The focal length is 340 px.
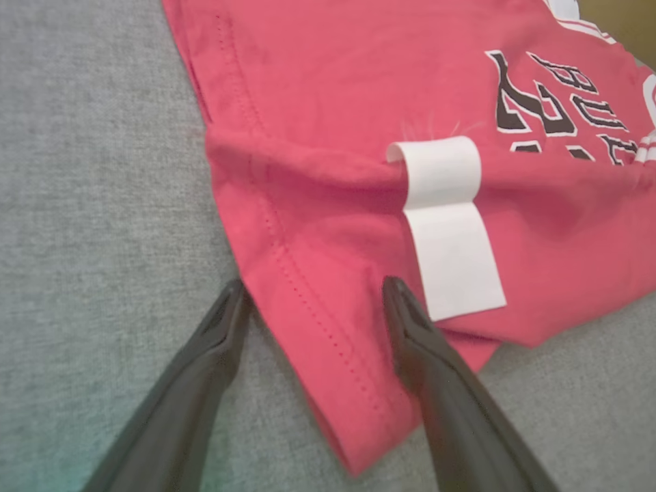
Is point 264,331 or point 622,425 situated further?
point 622,425

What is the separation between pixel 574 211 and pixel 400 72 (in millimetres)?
97

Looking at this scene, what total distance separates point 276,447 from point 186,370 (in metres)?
0.037

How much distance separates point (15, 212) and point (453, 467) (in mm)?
116

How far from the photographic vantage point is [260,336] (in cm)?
9.5

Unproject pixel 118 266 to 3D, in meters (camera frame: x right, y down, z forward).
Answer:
(-0.055, 0.005, 0.085)

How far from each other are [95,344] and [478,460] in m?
0.087

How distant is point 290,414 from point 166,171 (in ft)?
0.261

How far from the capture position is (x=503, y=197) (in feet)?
0.425

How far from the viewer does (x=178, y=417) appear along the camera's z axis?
0.060 metres

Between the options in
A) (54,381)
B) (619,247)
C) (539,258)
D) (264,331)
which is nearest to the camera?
(54,381)

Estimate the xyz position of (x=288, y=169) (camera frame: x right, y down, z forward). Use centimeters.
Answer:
(-1.2, -2.2, 9.7)

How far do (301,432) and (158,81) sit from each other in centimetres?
11.8

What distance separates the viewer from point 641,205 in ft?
0.615

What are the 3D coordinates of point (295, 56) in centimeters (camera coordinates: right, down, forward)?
(-1.3, -7.6, 13.5)

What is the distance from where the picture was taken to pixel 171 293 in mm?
88

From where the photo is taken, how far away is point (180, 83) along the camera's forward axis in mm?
111

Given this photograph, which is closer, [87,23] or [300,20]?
[87,23]

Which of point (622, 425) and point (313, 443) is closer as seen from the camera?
point (313, 443)

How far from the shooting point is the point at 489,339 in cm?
11.1

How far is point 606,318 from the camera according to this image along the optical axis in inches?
6.46

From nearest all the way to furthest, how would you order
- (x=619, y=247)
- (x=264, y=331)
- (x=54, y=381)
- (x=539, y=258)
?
(x=54, y=381) → (x=264, y=331) → (x=539, y=258) → (x=619, y=247)

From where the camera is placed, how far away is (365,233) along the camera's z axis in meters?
0.108
